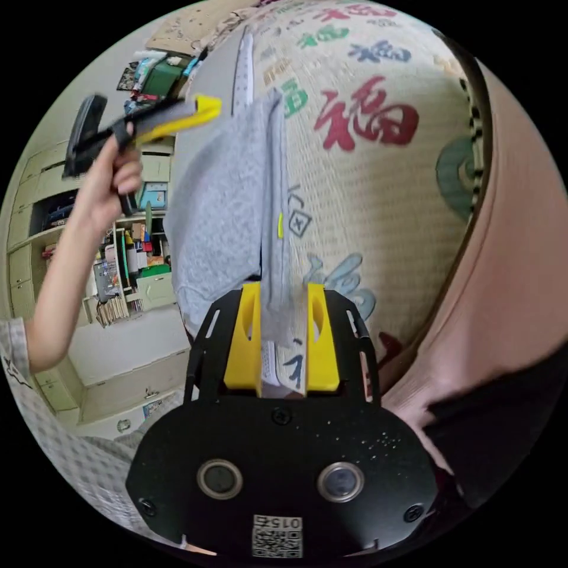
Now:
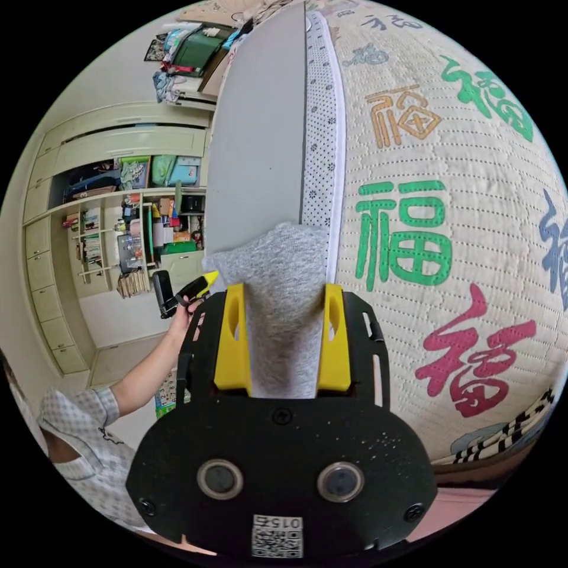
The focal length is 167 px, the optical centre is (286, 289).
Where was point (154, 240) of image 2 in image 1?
[128, 265]
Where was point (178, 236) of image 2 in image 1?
[151, 261]
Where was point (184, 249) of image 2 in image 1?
[159, 271]
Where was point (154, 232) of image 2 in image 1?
[129, 257]
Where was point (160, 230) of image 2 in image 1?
[134, 256]
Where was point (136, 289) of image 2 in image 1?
[115, 315]
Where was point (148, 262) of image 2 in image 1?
[125, 287]
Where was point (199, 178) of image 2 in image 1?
[166, 202]
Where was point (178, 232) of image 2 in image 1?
[152, 257]
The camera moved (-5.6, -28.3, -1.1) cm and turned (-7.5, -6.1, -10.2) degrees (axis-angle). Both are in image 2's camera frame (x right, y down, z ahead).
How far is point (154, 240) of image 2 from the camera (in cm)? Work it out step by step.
In image 1: (128, 265)
Lens distortion: too large to triangulate
Estimated depth ≈ 220.7 cm
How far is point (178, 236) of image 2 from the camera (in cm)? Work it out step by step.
In image 1: (151, 261)
Lens distortion: too large to triangulate
Estimated depth ≈ 245.9 cm
